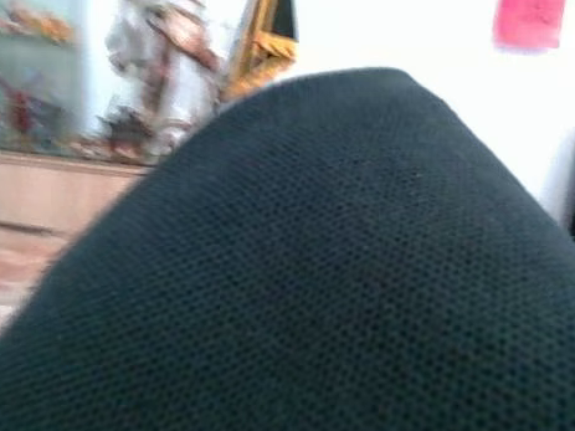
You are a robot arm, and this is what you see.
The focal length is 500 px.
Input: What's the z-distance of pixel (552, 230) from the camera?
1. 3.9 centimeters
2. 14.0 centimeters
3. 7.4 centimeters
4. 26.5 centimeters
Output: 3
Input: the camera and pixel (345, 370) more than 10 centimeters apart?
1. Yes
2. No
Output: 2
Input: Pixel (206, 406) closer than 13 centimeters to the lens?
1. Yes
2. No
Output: 1
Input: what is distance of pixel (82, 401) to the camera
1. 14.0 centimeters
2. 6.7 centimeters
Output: 2
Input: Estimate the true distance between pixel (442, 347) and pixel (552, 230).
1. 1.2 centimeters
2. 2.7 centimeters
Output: 2
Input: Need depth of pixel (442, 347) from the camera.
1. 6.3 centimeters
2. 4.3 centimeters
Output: 1
